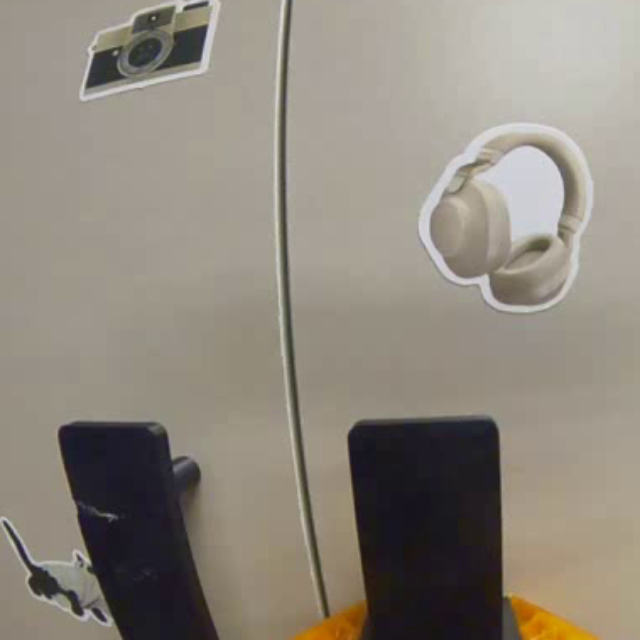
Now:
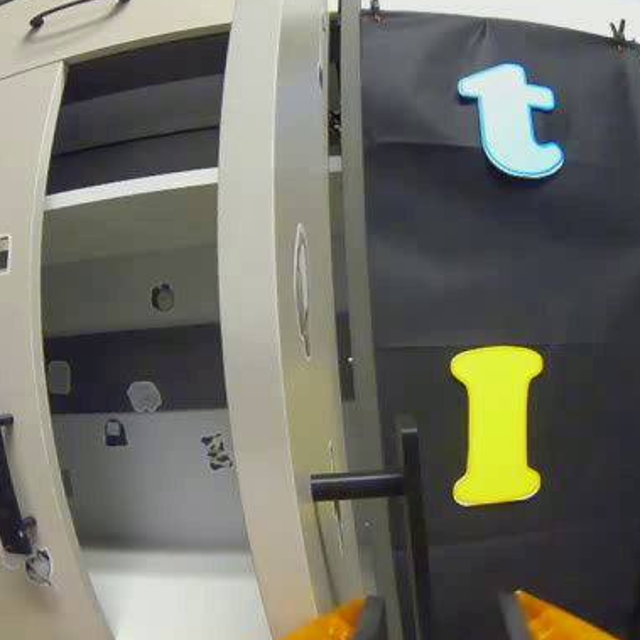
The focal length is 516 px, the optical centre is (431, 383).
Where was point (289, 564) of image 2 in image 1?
moved
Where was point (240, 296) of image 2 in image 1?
moved
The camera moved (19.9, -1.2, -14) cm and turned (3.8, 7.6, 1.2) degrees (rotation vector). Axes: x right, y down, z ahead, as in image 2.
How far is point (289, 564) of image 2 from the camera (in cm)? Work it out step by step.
In image 1: it moved, so can't triangulate
Depth by eye ≈ 11.4 cm
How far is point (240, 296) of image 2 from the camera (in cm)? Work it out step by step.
In image 1: it moved, so can't triangulate
Depth by eye ≈ 10.5 cm
